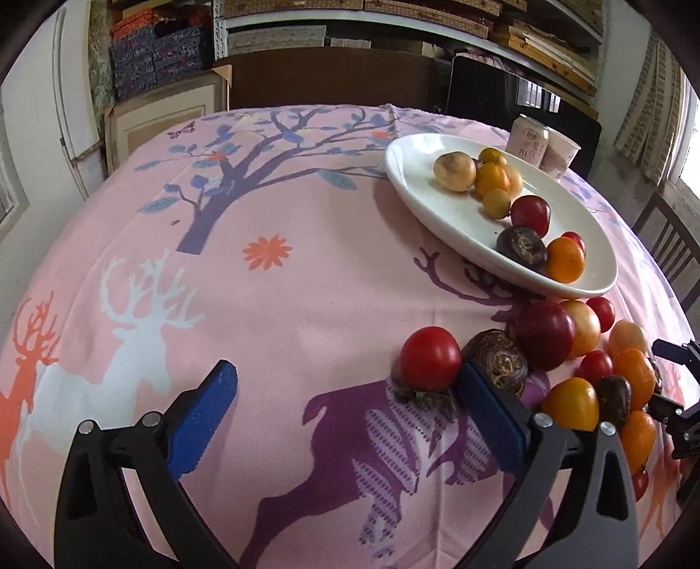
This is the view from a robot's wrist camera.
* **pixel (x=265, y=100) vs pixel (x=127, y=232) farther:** Pixel (x=265, y=100).
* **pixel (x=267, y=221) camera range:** 195 mm.
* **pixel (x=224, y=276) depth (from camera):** 159 mm.
